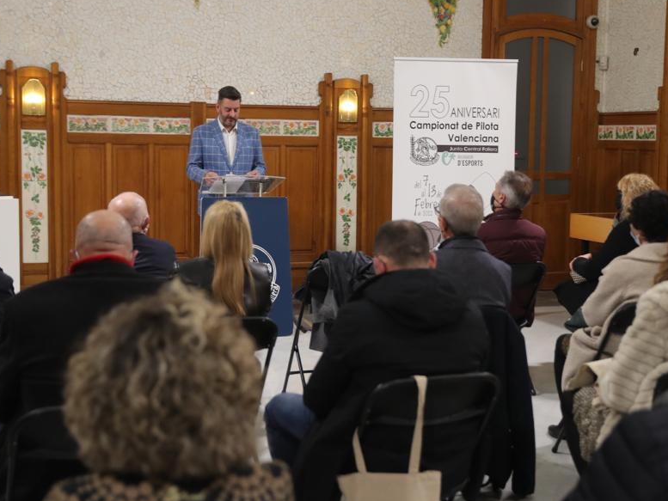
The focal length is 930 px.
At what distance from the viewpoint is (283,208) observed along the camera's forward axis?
588cm

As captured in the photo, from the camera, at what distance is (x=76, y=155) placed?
758 centimetres

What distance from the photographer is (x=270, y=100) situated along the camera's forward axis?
7988mm

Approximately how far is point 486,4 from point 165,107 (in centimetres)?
305

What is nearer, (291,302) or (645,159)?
(291,302)

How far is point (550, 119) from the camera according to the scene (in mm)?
8639

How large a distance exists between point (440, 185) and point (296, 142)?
1.64m

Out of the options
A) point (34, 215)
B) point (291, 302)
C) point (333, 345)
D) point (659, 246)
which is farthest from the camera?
point (34, 215)

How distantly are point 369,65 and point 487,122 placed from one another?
1.53 metres

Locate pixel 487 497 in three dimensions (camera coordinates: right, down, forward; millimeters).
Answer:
(603, 974, 3645)

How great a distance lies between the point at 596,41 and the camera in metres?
8.66

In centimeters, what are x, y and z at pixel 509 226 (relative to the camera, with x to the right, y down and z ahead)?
(90, -12, 472)

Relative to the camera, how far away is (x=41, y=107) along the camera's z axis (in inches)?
291

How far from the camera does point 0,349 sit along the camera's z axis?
97.2 inches

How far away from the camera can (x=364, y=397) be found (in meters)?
2.54

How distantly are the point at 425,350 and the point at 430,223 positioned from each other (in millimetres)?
4348

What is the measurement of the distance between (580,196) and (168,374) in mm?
7956

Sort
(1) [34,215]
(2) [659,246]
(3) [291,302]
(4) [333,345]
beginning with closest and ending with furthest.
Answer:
1. (4) [333,345]
2. (2) [659,246]
3. (3) [291,302]
4. (1) [34,215]

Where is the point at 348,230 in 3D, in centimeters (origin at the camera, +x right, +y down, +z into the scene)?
(13, -18, 830)

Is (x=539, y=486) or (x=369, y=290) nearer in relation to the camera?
(x=369, y=290)

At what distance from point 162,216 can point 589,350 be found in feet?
16.6

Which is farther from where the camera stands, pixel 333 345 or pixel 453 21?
pixel 453 21

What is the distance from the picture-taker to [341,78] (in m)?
8.09
